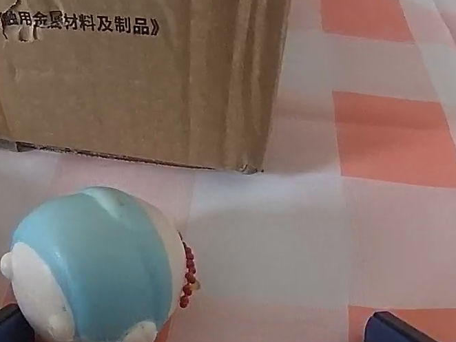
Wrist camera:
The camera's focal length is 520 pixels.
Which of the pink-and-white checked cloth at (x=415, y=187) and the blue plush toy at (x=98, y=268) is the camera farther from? The pink-and-white checked cloth is the farther one.
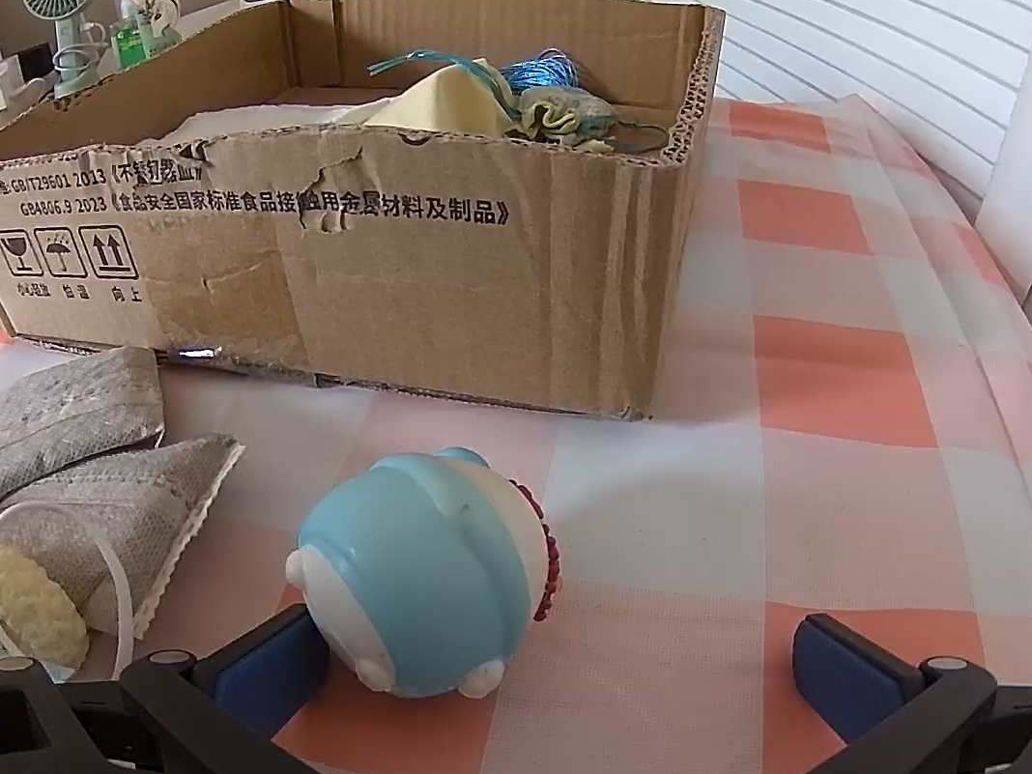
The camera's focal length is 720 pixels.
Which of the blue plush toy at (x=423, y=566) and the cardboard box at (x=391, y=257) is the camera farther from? The cardboard box is the farther one.
